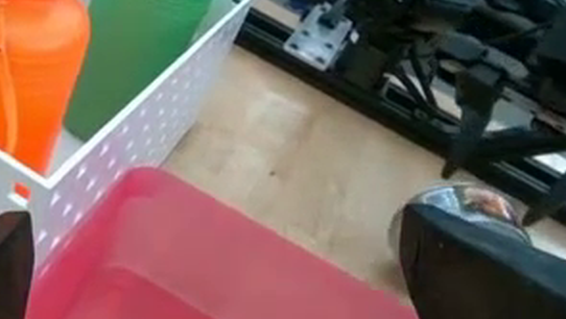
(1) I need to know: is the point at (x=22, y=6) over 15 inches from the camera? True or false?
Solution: false
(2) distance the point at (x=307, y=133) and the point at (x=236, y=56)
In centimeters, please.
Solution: 12.3 centimeters
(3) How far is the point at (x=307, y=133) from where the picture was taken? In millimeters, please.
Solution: 572 millimeters
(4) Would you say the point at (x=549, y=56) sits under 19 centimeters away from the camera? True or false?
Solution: false
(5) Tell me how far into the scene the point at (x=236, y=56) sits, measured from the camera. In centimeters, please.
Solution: 63.4 centimeters
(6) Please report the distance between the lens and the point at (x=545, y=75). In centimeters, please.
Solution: 47.0 centimeters
